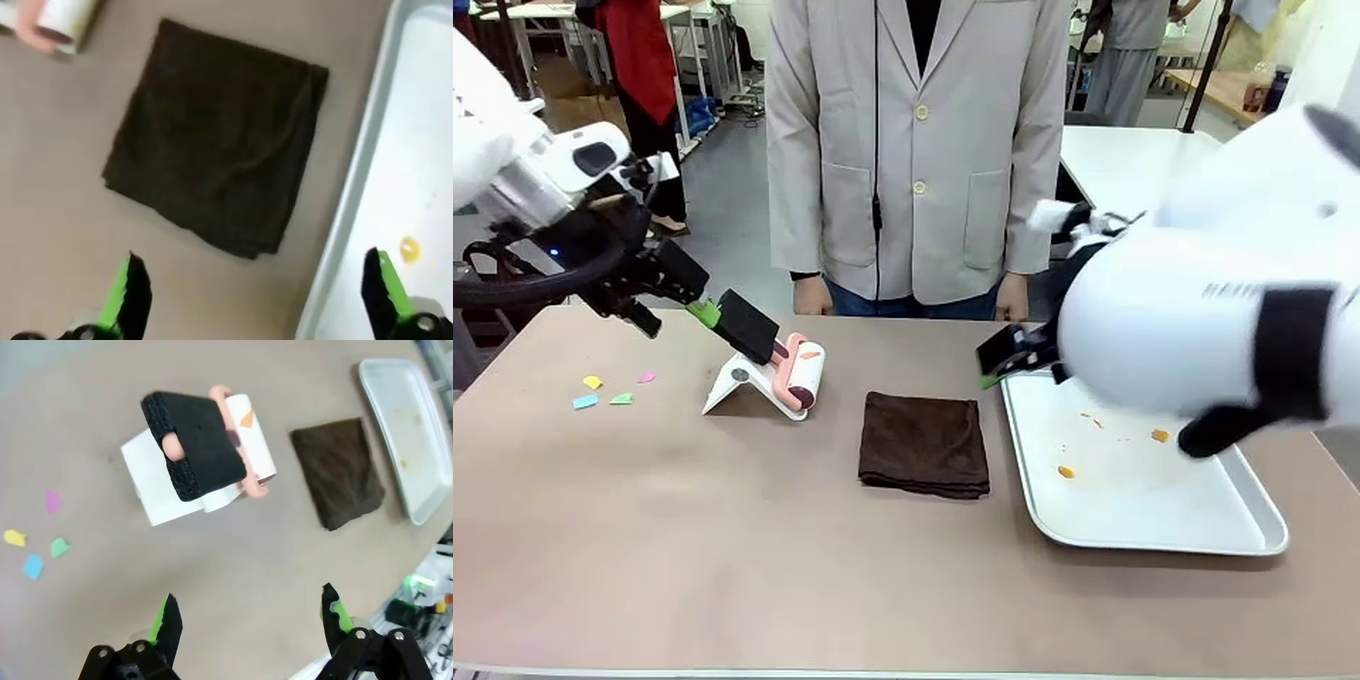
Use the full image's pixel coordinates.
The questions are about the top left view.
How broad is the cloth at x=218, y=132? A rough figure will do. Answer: 16 centimetres
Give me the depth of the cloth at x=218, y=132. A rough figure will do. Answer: 32 centimetres
